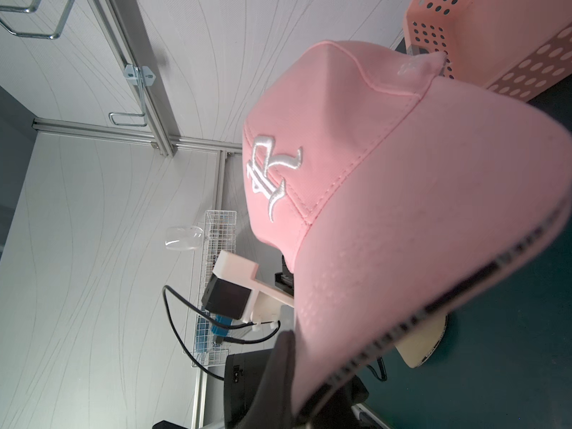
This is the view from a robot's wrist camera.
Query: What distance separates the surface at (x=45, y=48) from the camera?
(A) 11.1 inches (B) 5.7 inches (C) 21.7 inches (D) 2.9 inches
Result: (C) 21.7 inches
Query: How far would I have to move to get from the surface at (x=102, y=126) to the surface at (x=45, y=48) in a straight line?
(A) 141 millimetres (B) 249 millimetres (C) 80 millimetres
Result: (B) 249 millimetres
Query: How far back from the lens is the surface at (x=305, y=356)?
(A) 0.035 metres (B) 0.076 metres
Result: (B) 0.076 metres
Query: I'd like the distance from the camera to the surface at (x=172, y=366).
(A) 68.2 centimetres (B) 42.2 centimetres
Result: (A) 68.2 centimetres
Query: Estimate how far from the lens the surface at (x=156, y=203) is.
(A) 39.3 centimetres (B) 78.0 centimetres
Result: (B) 78.0 centimetres
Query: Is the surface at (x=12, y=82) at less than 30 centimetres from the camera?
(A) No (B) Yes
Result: (A) No
